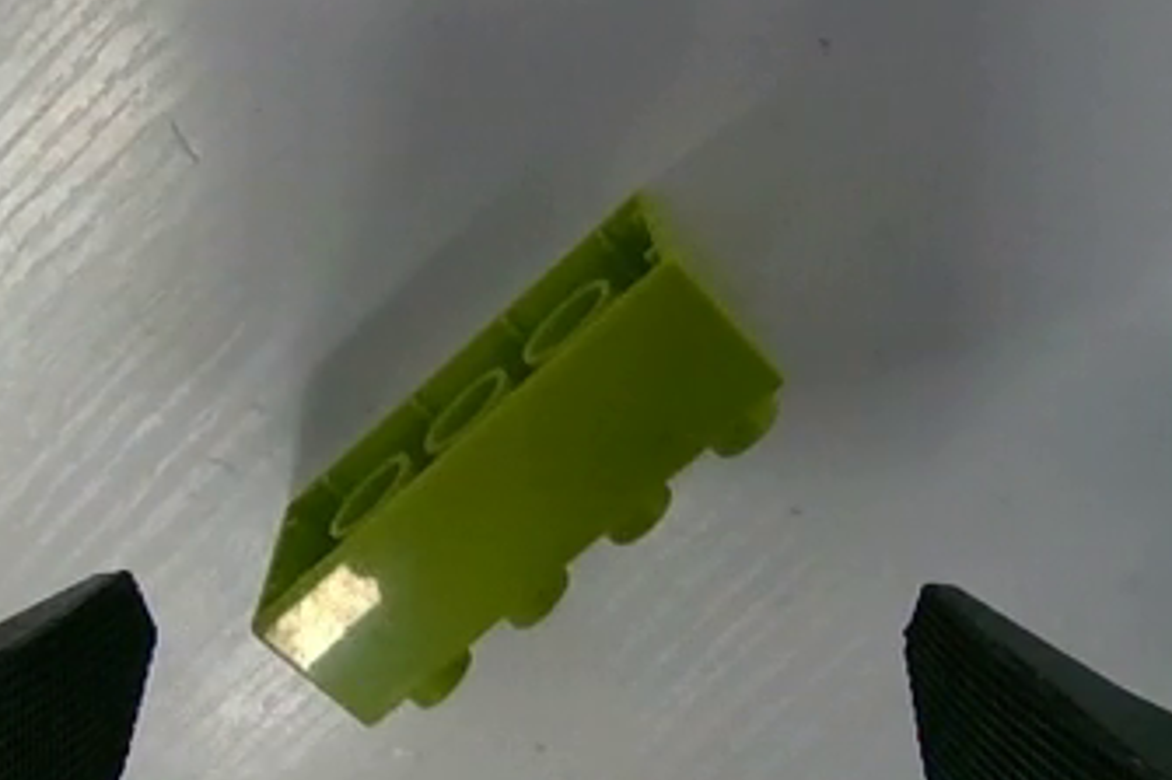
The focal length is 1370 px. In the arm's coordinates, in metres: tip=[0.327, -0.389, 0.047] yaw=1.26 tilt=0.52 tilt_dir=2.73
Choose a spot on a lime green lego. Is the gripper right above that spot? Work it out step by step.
Lime green lego: pixel (537, 449)
Going straight down, the gripper lands at: (521, 605)
Error right in the picture ~ 0.001 m
Error up in the picture ~ 0.019 m
Picture right, in the arm's axes = (cos(yaw), sin(yaw)) = (cos(1.26), sin(1.26)) = (0.306, 0.952)
Picture up, in the arm's axes = (-sin(yaw), cos(yaw)) = (-0.952, 0.306)
Move = error right * picture right + error up * picture up = 0.001 * (0.306, 0.952) + 0.019 * (-0.952, 0.306) = (-0.018, 0.007) m
New position = tip + move = (0.327, -0.389) + (-0.018, 0.007) = (0.309, -0.382) m
Distance to move = sqrt((-0.018)**2 + 0.007**2) = 0.019 m
Lined up (within 0.02 m)? 0.019 < 0.02, so yes
